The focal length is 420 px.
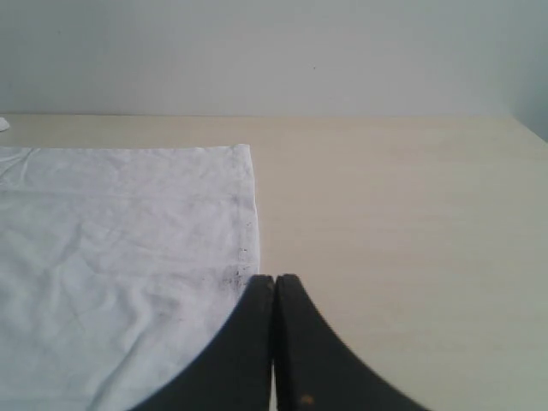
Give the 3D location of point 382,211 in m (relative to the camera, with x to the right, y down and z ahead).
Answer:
(0.116, 0.023, 0.447)

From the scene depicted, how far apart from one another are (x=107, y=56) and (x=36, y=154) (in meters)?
0.161

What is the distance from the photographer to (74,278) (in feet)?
1.186

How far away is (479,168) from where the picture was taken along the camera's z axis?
52.6cm

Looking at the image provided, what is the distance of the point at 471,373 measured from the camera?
291mm

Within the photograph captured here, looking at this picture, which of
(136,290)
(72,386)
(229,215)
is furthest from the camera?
(229,215)

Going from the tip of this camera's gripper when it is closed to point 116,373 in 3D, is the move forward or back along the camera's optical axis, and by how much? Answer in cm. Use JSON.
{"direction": "forward", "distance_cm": 16.9}

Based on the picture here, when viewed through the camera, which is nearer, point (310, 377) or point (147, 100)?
point (310, 377)

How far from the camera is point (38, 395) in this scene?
0.906ft

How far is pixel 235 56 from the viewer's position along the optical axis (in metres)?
0.585

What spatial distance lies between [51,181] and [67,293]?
0.603ft

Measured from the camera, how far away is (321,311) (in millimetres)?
335

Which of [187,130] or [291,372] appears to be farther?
[187,130]

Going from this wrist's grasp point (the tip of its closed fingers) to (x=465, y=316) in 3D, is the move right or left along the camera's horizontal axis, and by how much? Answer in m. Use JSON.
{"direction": "right", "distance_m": 0.151}

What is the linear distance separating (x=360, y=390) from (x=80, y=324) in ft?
1.020

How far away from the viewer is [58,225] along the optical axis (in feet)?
1.373

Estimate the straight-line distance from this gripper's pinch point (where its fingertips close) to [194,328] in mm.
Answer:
220

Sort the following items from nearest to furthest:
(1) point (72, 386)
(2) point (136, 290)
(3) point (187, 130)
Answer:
1. (1) point (72, 386)
2. (2) point (136, 290)
3. (3) point (187, 130)

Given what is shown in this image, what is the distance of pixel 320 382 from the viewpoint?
6.8 cm

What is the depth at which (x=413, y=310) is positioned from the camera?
1.104 feet

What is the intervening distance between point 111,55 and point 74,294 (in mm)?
359

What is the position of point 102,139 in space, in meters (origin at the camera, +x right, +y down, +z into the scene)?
(-0.230, -0.067, 0.572)

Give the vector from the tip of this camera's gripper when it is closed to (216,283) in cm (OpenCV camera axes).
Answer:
(-4.7, 4.8, 23.8)

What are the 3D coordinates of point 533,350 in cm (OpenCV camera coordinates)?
(18.8, 11.6, 30.7)

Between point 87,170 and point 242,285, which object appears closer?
point 242,285

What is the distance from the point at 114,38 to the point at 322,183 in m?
0.338

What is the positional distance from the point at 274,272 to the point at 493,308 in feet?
0.585
